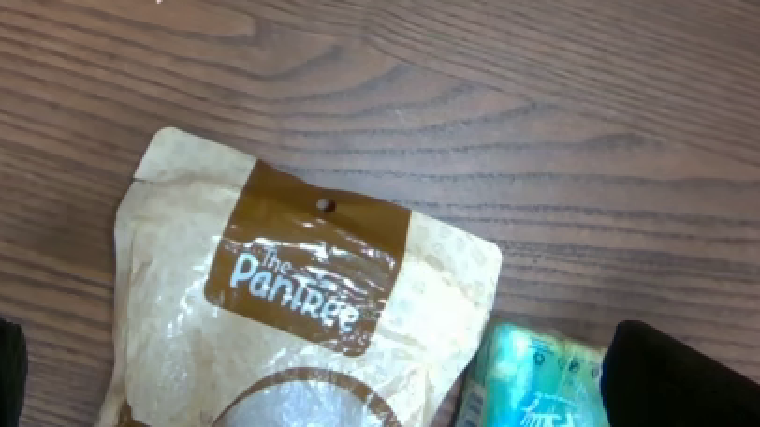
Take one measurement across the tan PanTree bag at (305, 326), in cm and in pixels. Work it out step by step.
True span ≈ 14.2 cm
Edge pixels: (115, 296), (475, 353)
Apparent span = √((475 - 115)² + (353 - 296)²) = 364 px
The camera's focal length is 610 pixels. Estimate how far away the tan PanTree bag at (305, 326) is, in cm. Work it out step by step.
Distance = focal length × true span / apparent span = 610 × 14.2 / 364 = 23.8 cm
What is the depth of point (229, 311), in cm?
22.2
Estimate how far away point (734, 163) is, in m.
0.28
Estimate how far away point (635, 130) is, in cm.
28.2
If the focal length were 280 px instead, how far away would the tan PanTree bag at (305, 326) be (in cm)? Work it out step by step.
Distance = focal length × true span / apparent span = 280 × 14.2 / 364 = 10.9 cm
